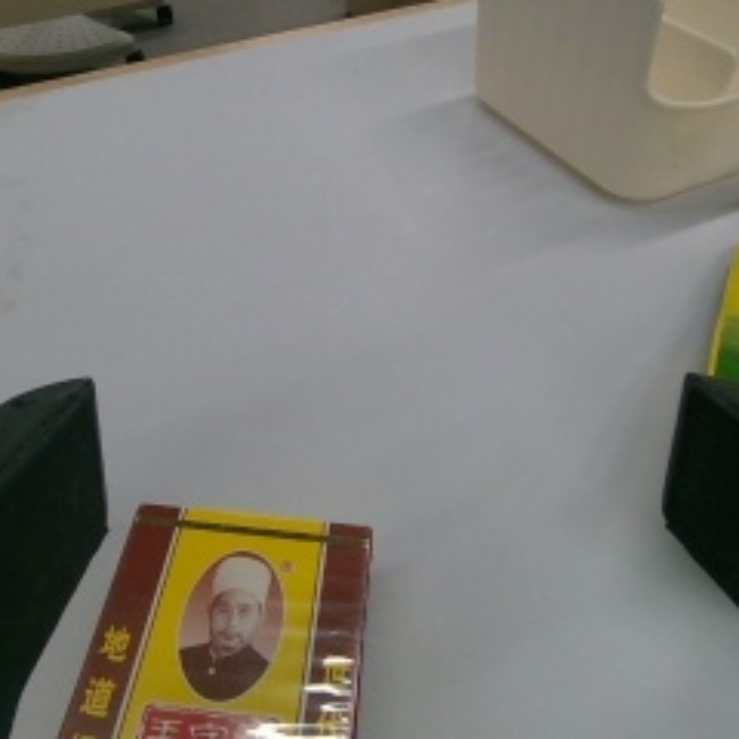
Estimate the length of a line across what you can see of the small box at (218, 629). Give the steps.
Actual size: about 5.7 cm
Edges: (100, 620), (361, 642)
Size in pixels = sqrt((361 - 100)^2 + (642 - 620)^2) = 262 px
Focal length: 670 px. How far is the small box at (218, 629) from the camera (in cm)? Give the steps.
Depth = focal length * actual size / size in pixels = 670 * 5.7 / 262 = 14.6 cm
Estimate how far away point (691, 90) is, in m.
0.267
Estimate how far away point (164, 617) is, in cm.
14.8
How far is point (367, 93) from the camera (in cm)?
36.9
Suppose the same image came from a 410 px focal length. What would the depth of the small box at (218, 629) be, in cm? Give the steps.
Depth = focal length * actual size / size in pixels = 410 * 5.7 / 262 = 8.9 cm
